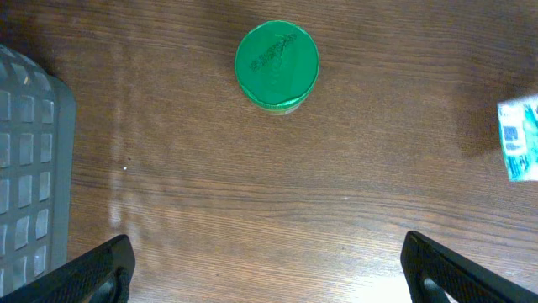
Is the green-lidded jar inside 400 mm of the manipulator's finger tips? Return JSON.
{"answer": true}

